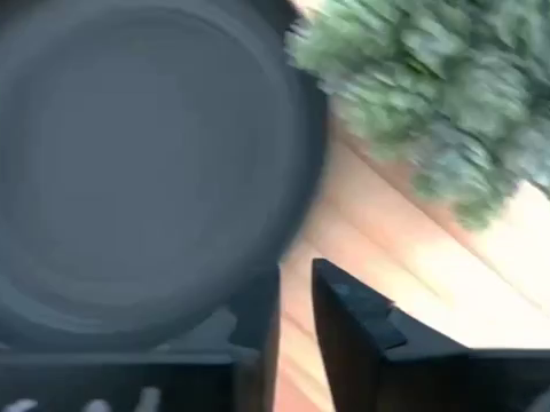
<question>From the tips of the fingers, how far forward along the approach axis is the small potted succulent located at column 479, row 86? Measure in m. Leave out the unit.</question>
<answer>0.012</answer>
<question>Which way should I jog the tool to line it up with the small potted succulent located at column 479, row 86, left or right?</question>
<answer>right</answer>
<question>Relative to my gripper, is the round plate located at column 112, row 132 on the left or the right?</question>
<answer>left</answer>
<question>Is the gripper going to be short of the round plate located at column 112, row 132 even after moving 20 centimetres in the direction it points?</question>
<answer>no</answer>
